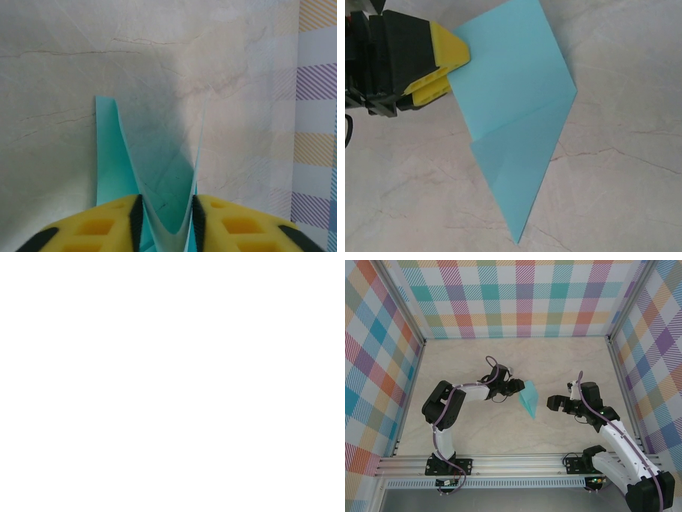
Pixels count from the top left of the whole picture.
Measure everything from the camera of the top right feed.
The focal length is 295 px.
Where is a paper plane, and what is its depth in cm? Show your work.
Pixel: (517, 117)
Endpoints: (471, 139), (576, 94)
Size in pixels = sqrt((576 - 471)**2 + (139 - 94)**2) = 114 px
True size ~ 9.9 cm
Distance from the camera = focal length * true size / size in pixels = 295 * 9.9 / 114 = 25.6 cm
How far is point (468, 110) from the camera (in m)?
0.265
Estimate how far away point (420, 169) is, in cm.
34.4
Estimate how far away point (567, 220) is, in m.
0.228
